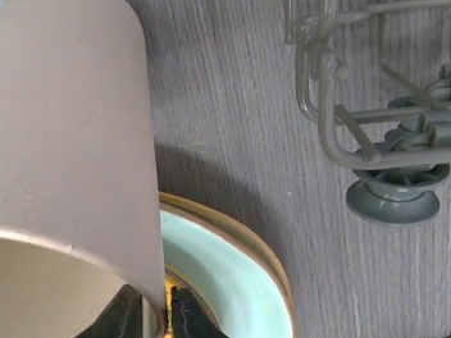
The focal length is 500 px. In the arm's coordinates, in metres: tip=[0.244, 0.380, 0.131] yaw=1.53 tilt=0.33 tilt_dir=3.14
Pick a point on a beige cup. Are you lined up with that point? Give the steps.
Beige cup: at (12, 219)
Where the gripper would land: (163, 150)
Error right in the picture ~ -0.028 m
Error up in the picture ~ 0.043 m (measured in the arm's xy plane; from this camera angle, the point appears below the landing spot)
Picture right, in the arm's axes = (cos(yaw), sin(yaw)) = (cos(1.53), sin(1.53)) = (0.041, 0.999)
Picture up, in the arm's axes = (-sin(yaw), cos(yaw)) = (-0.999, 0.041)
Move = error right * picture right + error up * picture up = -0.028 * (0.041, 0.999) + 0.043 * (-0.999, 0.041) = (-0.044, -0.026) m
New position = tip + move = (0.244, 0.380) + (-0.044, -0.026) = (0.200, 0.354) m
Length of the move = sqrt((-0.044)**2 + (-0.026)**2) = 0.051 m
Lined up (within 0.02 m)? 0.051 >= 0.02, so no
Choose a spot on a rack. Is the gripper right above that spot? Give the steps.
Rack: at (401, 168)
Where the gripper would land: (163, 150)
Error right in the picture ~ 0.075 m
Error up in the picture ~ 0.031 m (measured in the arm's xy plane; from this camera angle, the point appears below the landing spot)
Picture right, in the arm's axes = (cos(yaw), sin(yaw)) = (cos(1.53), sin(1.53)) = (0.041, 0.999)
Picture up, in the arm's axes = (-sin(yaw), cos(yaw)) = (-0.999, 0.041)
Move = error right * picture right + error up * picture up = 0.075 * (0.041, 0.999) + 0.031 * (-0.999, 0.041) = (-0.028, 0.076) m
New position = tip + move = (0.244, 0.380) + (-0.028, 0.076) = (0.216, 0.456) m
Length of the move = sqrt((-0.028)**2 + 0.076**2) = 0.081 m
Lined up (within 0.02 m)? 0.081 >= 0.02, so no
